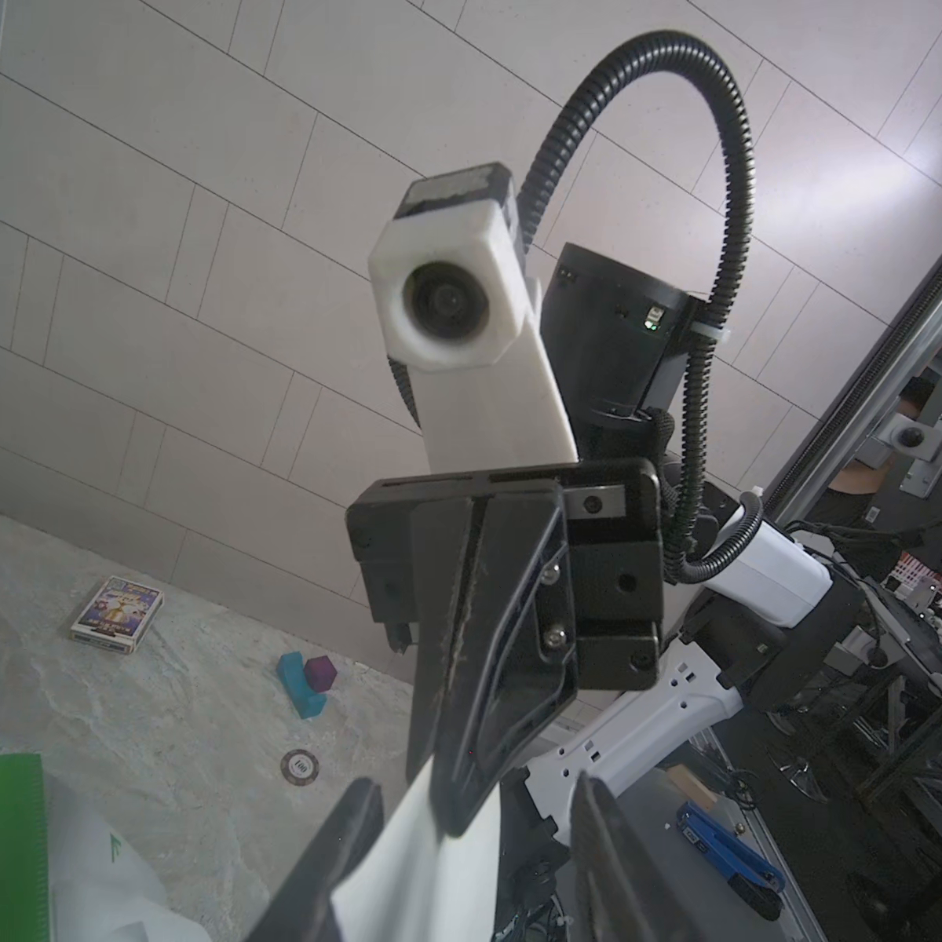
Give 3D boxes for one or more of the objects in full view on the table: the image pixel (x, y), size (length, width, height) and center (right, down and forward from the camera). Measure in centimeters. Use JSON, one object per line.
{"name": "teal block", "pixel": [308, 703], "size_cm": [7.6, 2.0, 1.8], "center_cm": [-20.3, 24.1, 61.5]}

